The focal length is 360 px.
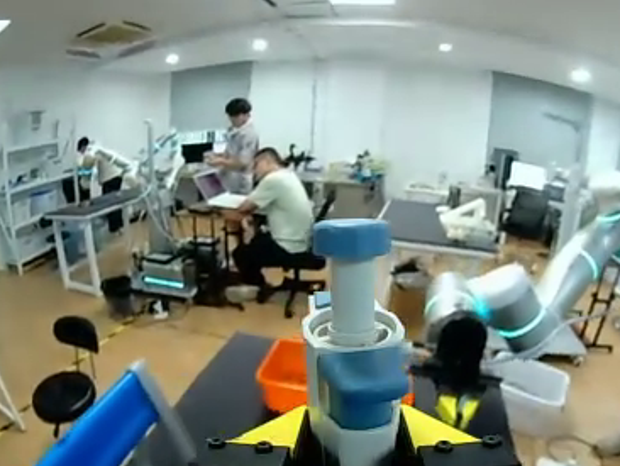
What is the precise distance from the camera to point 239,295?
108.31 inches

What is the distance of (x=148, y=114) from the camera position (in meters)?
5.62

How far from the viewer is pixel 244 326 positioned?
2438 millimetres

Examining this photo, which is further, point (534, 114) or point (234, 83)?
point (234, 83)

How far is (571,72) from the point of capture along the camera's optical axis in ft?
11.09

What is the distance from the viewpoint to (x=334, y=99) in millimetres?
5094

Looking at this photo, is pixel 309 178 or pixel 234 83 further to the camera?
pixel 234 83

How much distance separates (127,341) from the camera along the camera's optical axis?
2.18 metres

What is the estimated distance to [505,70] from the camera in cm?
428.8

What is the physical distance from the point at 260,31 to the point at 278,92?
169.7 cm

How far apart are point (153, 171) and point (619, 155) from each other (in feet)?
20.87

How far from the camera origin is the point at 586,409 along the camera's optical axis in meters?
1.42

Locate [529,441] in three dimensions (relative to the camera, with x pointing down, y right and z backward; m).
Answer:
(1.000, 1.055, -1.294)

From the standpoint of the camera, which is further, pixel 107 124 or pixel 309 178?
pixel 107 124

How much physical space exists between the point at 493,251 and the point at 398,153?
357.8cm

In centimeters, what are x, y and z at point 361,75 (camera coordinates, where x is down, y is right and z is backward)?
(-233.3, 69.7, -490.2)

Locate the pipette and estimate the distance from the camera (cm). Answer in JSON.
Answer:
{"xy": [358, 360], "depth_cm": 7.7}

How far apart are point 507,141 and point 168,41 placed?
15.913 ft
